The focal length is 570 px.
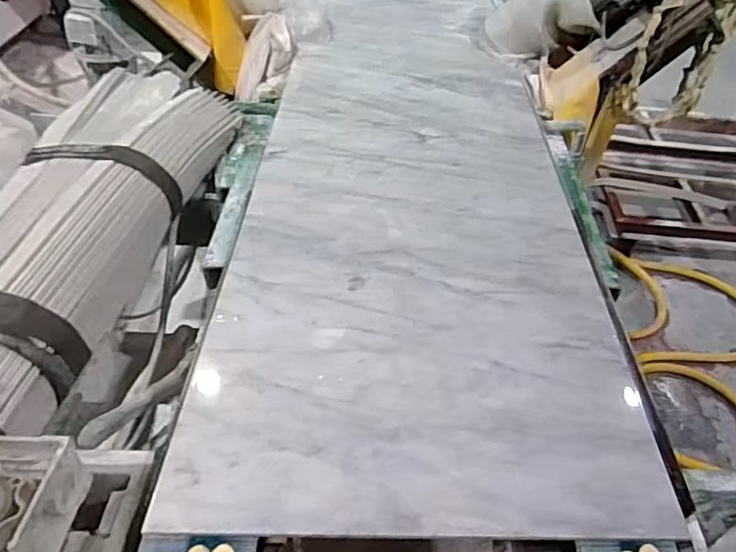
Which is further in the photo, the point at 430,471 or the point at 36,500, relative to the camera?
the point at 430,471

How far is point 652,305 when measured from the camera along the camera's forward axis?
200.3cm

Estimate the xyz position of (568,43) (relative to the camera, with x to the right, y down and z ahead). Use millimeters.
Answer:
(563, -649, 1562)

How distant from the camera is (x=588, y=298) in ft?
2.847

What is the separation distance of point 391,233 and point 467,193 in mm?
195

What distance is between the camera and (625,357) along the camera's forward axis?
31.24 inches

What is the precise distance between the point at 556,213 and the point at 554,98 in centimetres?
55.9

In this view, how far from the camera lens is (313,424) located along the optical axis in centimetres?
70.7

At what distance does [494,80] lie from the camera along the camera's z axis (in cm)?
145.2

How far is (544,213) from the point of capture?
1.037 metres

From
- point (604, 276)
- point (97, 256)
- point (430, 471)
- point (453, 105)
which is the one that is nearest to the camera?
point (430, 471)

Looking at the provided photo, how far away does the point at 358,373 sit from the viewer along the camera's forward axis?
0.765 m

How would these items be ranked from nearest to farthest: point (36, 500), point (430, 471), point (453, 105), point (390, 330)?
point (36, 500) → point (430, 471) → point (390, 330) → point (453, 105)

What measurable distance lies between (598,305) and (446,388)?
29.4cm

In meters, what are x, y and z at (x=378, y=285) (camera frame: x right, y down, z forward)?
(0.018, 0.015, 0.883)

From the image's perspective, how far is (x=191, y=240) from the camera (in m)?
1.291

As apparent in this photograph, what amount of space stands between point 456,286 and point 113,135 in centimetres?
75.1

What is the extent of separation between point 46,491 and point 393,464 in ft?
1.165

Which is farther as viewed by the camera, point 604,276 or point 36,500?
point 604,276

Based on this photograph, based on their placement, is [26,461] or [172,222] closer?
[26,461]

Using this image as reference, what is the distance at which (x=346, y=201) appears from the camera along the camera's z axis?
1.048 metres

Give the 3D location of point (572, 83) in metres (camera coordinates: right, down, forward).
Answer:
(0.524, -0.491, 1.426)

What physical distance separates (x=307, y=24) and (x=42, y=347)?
1079 millimetres
